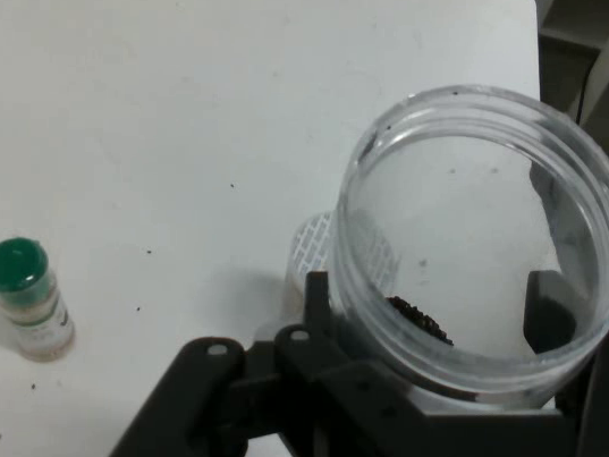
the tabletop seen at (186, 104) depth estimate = 64.0 centimetres
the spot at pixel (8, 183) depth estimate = 57.2 centimetres
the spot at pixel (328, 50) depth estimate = 70.1 centimetres
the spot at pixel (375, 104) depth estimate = 66.6 centimetres
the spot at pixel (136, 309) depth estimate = 51.9 centimetres
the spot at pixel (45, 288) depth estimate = 43.0 centimetres
